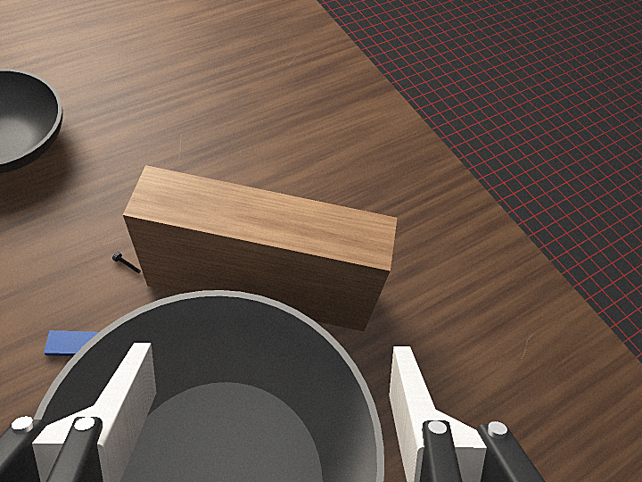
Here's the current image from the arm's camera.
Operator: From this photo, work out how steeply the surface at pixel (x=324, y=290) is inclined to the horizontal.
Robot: 90 deg
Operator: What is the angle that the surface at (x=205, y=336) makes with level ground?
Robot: 82 deg
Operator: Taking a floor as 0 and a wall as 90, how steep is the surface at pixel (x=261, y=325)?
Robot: 86 deg
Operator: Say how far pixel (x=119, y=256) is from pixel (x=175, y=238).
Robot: 3.7 inches
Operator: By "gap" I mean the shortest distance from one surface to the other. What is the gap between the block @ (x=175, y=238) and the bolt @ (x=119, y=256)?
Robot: 0.3 inches
